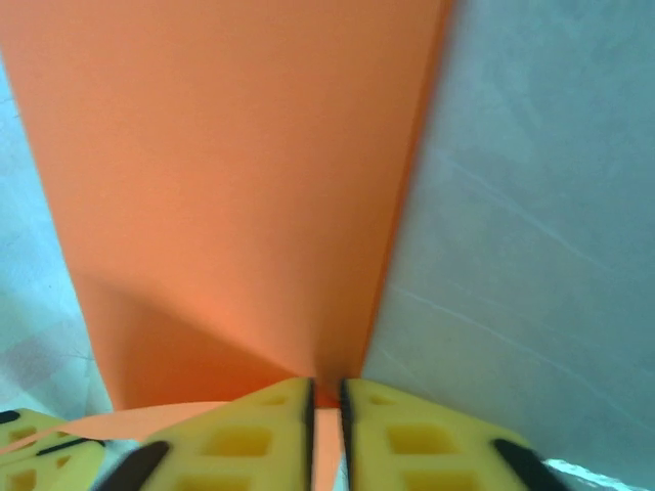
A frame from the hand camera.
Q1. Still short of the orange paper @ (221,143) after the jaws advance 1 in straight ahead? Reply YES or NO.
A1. NO

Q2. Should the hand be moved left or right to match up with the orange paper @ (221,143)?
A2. Left

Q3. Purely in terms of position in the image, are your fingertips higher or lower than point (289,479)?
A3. Higher

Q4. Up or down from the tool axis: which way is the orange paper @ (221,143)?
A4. Up

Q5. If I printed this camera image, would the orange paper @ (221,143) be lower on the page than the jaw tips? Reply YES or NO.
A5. NO

